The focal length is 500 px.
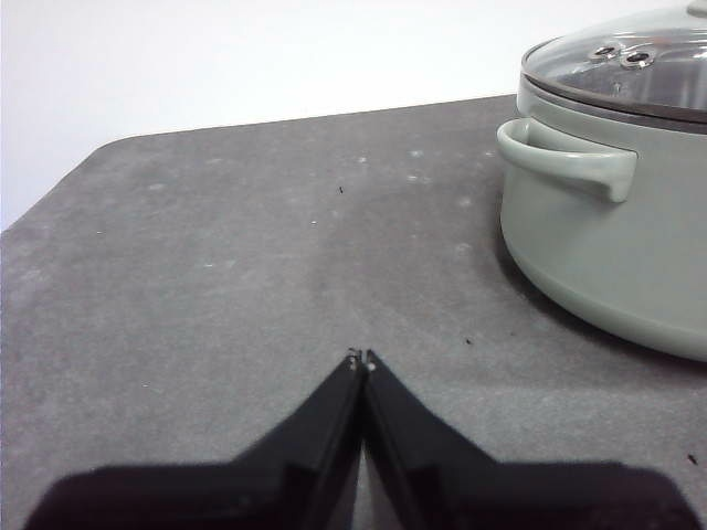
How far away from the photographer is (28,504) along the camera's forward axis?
0.240 m

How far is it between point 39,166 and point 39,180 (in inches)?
0.90

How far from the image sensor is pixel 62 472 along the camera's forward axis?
254mm

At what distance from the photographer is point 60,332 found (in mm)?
353

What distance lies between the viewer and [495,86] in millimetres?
766

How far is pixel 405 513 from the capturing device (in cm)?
7.5

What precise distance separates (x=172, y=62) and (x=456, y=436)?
2.418 feet

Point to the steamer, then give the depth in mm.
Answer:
(619, 221), 245 mm

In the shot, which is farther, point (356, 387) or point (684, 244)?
point (684, 244)

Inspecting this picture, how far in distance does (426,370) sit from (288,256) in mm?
172

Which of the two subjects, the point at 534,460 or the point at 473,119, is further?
the point at 473,119

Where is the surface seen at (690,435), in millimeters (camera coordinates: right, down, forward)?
(155, 80, 236)

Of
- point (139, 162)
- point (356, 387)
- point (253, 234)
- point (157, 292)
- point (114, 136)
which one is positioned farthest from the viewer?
point (114, 136)

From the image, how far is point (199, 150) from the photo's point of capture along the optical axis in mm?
670

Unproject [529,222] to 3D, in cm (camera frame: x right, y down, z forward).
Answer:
(10.1, -2.6, 30.3)

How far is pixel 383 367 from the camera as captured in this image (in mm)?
116

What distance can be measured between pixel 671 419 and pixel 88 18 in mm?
765

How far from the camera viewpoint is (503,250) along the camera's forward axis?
391mm
